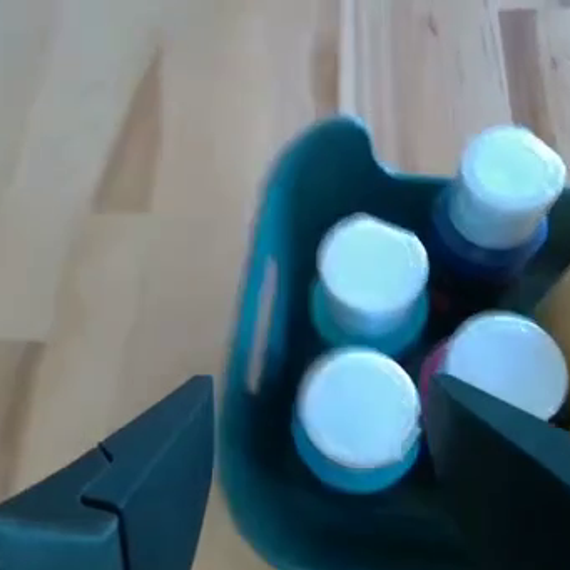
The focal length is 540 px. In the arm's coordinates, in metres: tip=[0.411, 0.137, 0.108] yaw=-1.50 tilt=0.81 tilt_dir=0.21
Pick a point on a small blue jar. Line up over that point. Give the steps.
Small blue jar: at (360, 415)
Where the gripper would land: (334, 414)
Offset right in the image ≈ 0.005 m
Offset up in the image ≈ 0.000 m
Image right, in the arm's axes = (cos(yaw), sin(yaw)) = (cos(-1.50), sin(-1.50)) = (0.071, -0.997)
Image up, in the arm's axes = (-sin(yaw), cos(yaw)) = (0.997, 0.071)
Move = offset right × image right + offset up × image up = 0.005 × (0.071, -0.997) + 0.000 × (0.997, 0.071) = (0.000, -0.005) m
Goal = tip + move = (0.411, 0.137) + (0.000, -0.005) = (0.411, 0.132) m
Length of the move = √(0.000² + (-0.005)²) = 0.005 m
Lined up to begin with (within 0.02 m)? 0.005 < 0.02, so yes
